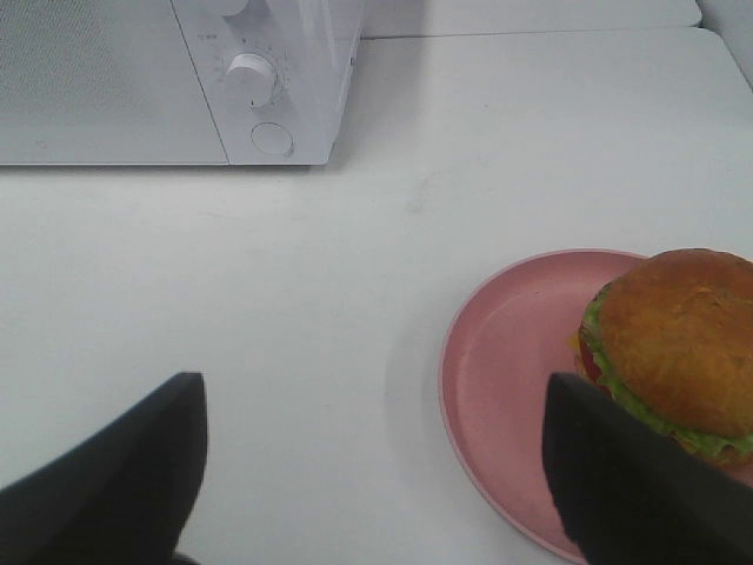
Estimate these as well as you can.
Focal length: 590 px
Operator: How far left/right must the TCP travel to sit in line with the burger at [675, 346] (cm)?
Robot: Right 13.9 cm.
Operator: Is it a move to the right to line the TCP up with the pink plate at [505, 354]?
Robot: Yes.
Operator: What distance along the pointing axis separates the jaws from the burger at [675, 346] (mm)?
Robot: 134 mm.
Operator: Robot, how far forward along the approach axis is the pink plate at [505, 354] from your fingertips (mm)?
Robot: 240 mm.
